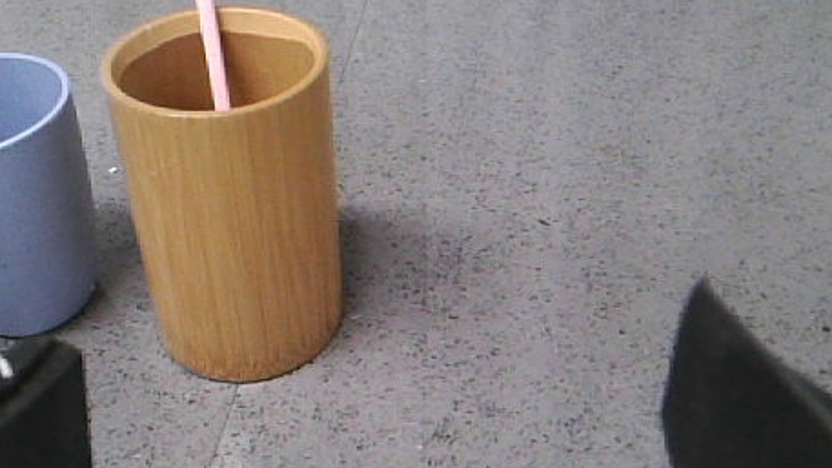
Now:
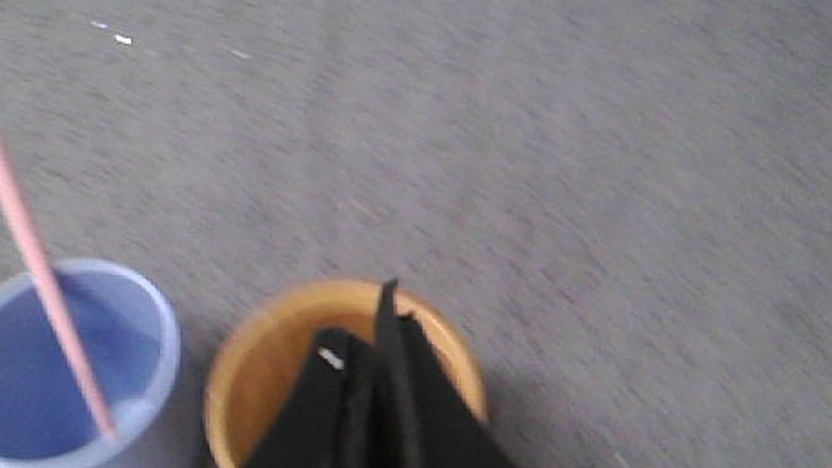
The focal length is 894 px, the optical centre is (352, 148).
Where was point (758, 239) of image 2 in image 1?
[574, 108]
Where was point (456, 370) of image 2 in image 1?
[309, 43]
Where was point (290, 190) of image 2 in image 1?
hidden
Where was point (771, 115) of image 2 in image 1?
[573, 40]
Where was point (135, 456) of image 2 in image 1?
[38, 173]
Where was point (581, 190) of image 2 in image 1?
[427, 95]
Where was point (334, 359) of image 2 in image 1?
on the gripper
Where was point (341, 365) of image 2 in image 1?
on the gripper
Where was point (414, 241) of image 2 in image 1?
hidden
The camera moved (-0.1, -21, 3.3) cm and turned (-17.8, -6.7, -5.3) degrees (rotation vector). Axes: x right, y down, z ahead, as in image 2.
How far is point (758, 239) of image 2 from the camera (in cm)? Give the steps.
Same point in image 1: (574, 108)
Lens distortion: small
Corrected for the turn = (574, 108) rotated by (17.8, 6.7, 5.3) degrees = (724, -162)
Parallax in y = -162 - 239 = -401 px
Pixels from centre = -162 - 148 = -310 px
Depth = (focal length · move down - pixels from centre · move ahead) / parallax = (894 · (-21) - (-310) · 3.3) / (-401) = (-18774 - (-1023)) / (-401) = -17751 / (-401) = 44.3 cm
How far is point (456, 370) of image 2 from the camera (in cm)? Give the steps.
Same point in image 1: (309, 43)
Lens distortion: small
Corrected for the turn = (309, 43) rotated by (17.8, 6.7, 5.3) degrees = (440, -259)
Parallax in y = -259 - 370 = -629 px
Pixels from centre = -259 - 148 = -407 px
Depth = (focal length · move down - pixels from centre · move ahead) / parallax = (894 · (-21) - (-407) · 3.3) / (-629) = (-18774 - (-1343.1)) / (-629) = -17430.9 / (-629) = 27.7 cm
